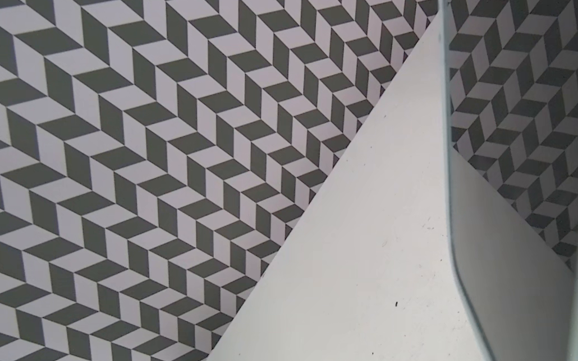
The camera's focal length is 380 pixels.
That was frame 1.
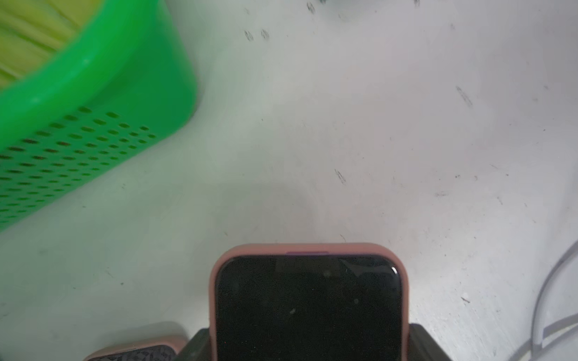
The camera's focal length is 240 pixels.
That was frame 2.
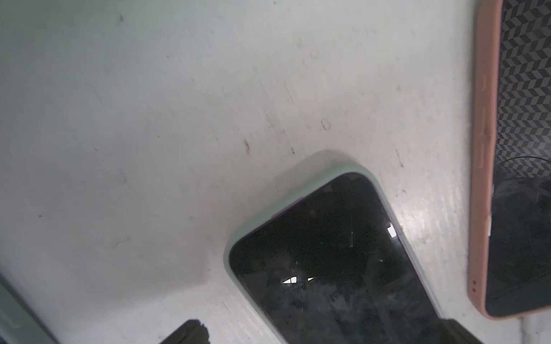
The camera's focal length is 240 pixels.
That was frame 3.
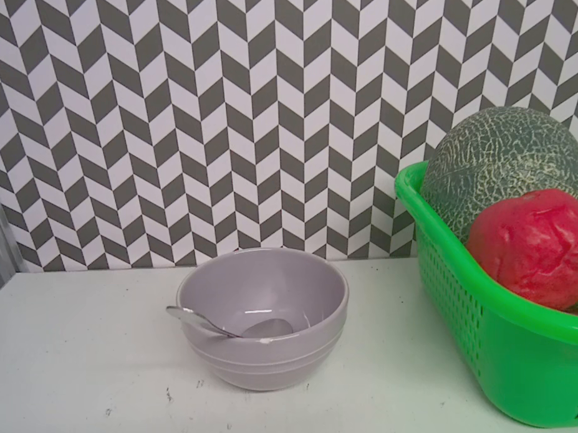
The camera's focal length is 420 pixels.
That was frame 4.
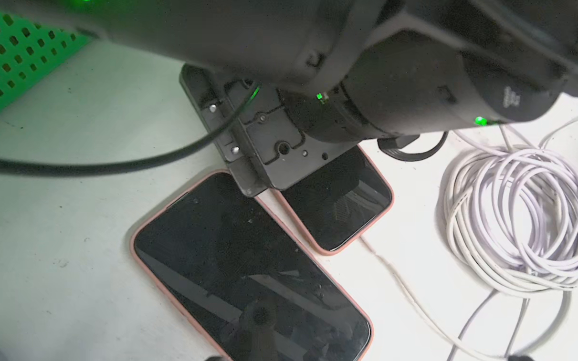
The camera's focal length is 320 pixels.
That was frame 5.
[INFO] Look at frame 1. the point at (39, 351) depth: 440 millimeters.
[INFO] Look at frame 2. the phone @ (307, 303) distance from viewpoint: 80 millimeters.
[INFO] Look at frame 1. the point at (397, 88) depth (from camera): 404 millimeters.
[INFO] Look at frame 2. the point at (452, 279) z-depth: 149 millimeters.
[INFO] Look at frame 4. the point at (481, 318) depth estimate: 259 millimeters.
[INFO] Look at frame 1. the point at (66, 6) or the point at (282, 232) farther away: The point at (282, 232).
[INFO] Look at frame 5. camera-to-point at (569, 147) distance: 283 millimeters.
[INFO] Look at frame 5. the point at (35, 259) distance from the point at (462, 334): 272 millimeters.
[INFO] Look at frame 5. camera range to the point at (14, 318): 197 millimeters.
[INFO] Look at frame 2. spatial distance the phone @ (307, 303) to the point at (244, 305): 22 millimeters.
